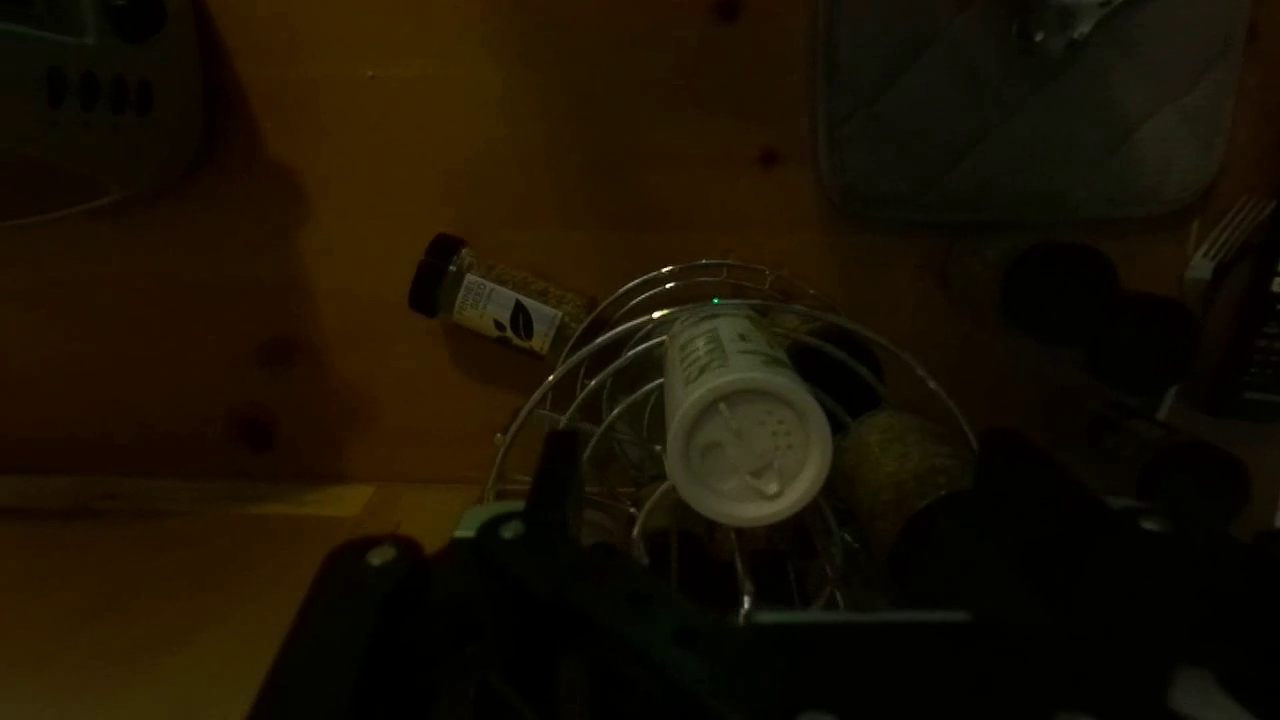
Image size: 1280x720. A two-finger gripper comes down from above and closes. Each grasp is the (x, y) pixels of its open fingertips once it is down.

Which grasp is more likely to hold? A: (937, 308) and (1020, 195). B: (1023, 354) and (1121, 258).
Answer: B

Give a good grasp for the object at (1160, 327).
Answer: [[1028, 361], [1112, 250]]

